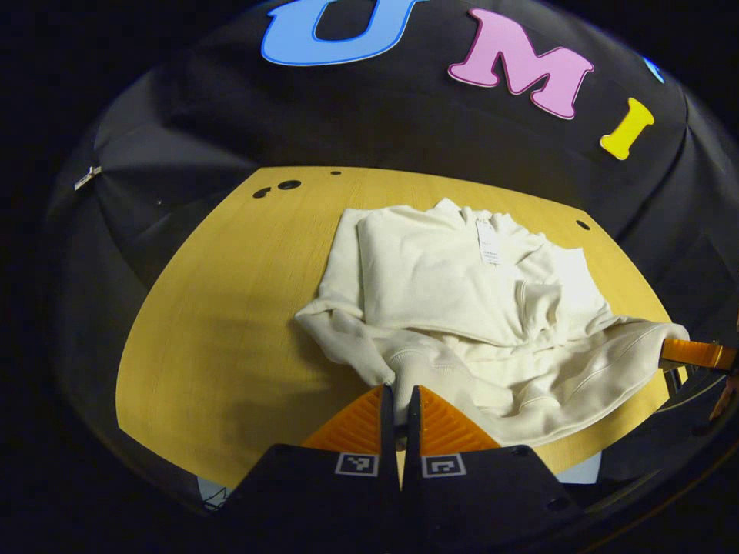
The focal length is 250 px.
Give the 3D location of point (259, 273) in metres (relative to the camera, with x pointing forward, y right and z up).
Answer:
(0.311, -0.150, 0.006)

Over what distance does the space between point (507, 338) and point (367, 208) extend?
344mm

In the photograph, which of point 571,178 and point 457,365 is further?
point 571,178

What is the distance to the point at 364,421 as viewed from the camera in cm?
9.2

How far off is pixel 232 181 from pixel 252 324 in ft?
1.66

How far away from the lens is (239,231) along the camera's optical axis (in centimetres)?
37.7

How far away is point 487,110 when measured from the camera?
0.36 m

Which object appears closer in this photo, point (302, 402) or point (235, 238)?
point (302, 402)

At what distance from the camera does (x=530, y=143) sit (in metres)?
0.42

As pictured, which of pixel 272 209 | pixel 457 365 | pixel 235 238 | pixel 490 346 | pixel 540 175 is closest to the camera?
pixel 457 365

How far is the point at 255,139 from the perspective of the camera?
0.46m

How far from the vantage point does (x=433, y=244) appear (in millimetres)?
353

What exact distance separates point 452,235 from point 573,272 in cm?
23.5

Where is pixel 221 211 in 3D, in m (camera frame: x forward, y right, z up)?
(0.424, -0.307, 0.149)

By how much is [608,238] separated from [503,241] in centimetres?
51.5

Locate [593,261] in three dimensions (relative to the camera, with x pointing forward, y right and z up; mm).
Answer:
(391, 509, 45)

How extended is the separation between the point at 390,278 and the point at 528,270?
22.7 cm

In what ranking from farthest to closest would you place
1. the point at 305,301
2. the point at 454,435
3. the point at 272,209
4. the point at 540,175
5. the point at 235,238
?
the point at 540,175 > the point at 272,209 > the point at 235,238 > the point at 305,301 > the point at 454,435

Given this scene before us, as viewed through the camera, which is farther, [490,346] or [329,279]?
[329,279]

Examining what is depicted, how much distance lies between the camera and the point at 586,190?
0.50 meters

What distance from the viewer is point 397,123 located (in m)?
0.44

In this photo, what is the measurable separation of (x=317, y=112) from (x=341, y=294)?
447 mm

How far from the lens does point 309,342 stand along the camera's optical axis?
0.24 metres
